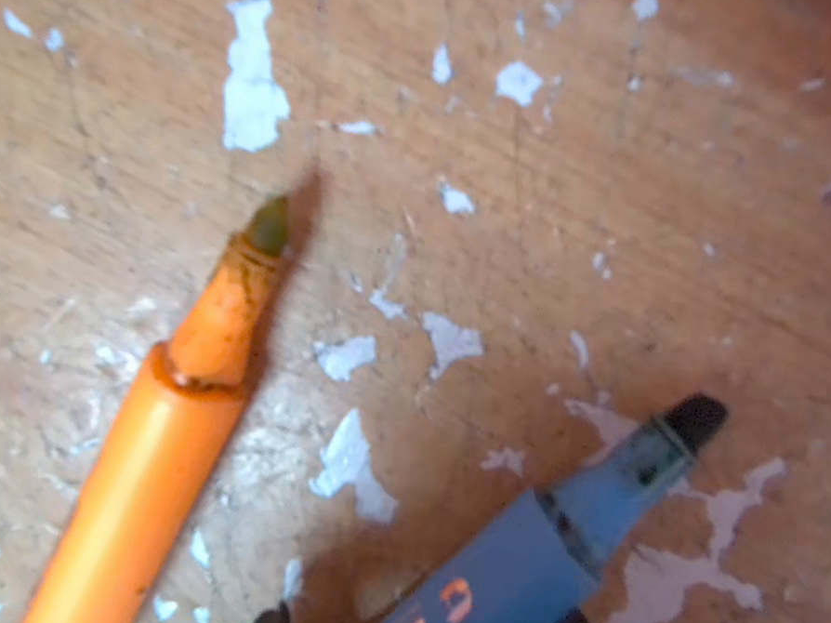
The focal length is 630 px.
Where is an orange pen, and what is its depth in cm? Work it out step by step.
Location: (189, 395)
Opposite edges: (73, 516), (163, 561)
Apparent size = sqrt((163 - 73)**2 + (561 - 516)**2) = 101 px
Actual size ~ 1.4 cm
Distance from the camera = focal length * actual size / apparent size = 630 * 1.4 / 101 = 8.7 cm
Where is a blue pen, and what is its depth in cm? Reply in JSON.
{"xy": [485, 608], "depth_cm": 8.3}
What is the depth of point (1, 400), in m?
0.100
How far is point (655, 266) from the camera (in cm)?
8.8
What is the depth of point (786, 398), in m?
0.089
